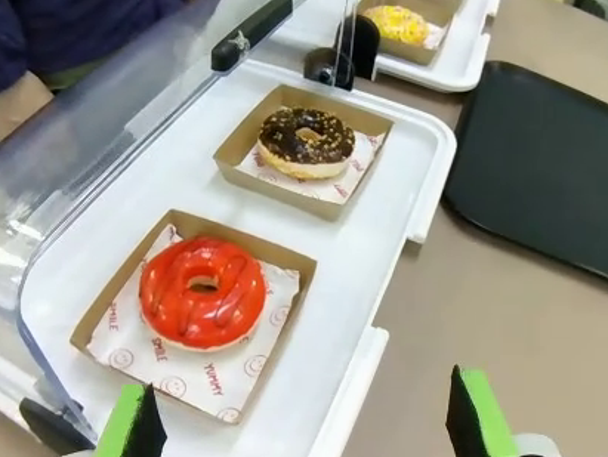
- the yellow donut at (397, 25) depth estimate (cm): 69.0
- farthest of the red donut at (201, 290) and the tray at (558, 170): tray
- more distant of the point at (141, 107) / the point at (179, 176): point at (179, 176)
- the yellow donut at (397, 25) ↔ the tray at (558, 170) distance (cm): 29.2
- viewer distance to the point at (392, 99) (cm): 63.1
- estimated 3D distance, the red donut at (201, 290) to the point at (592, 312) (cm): 34.5
